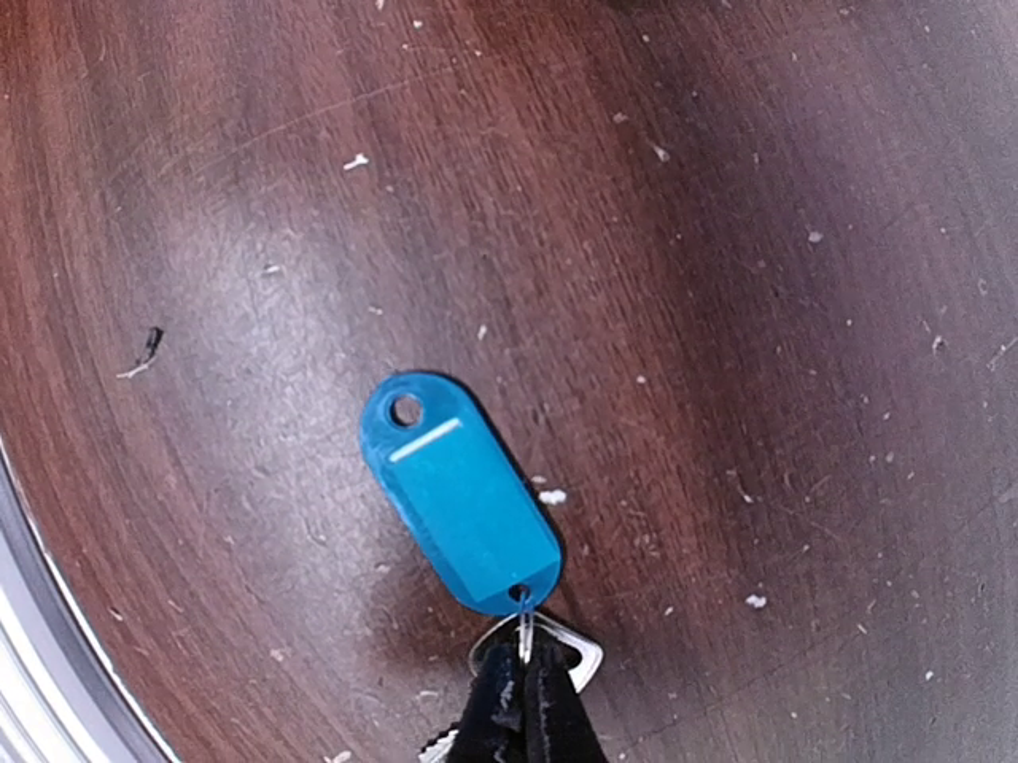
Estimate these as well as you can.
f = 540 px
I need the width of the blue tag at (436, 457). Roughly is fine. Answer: 2 cm
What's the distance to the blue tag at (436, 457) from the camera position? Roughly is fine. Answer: 9 cm
